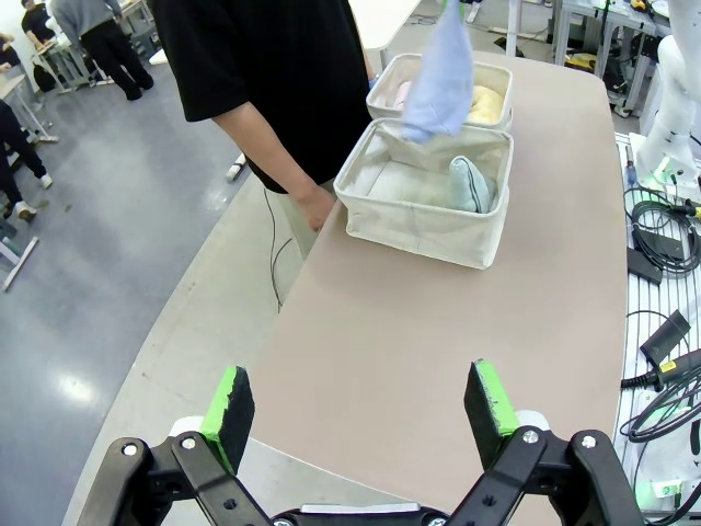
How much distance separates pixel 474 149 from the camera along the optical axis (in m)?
0.702

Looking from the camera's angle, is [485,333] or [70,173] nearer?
[485,333]

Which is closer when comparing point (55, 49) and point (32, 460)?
point (32, 460)

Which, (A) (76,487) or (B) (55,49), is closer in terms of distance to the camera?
(A) (76,487)

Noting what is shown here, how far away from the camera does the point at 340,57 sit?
72.6 cm

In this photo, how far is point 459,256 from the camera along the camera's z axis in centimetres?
66.3

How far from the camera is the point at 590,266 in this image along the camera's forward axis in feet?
2.076

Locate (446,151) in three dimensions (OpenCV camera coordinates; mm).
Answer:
(187, -224, 731)

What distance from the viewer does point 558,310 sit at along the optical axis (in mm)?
603

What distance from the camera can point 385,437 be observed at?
54.8 centimetres

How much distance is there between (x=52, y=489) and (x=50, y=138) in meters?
3.361

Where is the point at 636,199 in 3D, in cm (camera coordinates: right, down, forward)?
(76.8, -18.0, 85.6)

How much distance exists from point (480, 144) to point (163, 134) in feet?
8.740

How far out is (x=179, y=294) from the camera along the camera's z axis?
1.820 meters

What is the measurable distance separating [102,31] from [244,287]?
2.692m

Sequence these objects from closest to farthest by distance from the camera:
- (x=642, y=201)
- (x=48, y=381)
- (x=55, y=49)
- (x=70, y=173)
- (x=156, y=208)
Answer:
(x=642, y=201), (x=48, y=381), (x=156, y=208), (x=70, y=173), (x=55, y=49)

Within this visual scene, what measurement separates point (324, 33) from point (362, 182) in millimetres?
307

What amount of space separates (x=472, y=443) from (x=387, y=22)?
1.349m

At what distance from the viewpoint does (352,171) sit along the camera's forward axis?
718 millimetres

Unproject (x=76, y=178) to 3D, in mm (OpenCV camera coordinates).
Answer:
(-2205, -720, 2611)

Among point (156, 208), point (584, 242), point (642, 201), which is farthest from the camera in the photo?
point (156, 208)

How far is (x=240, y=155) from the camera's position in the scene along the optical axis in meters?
2.319

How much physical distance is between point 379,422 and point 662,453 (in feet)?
1.890
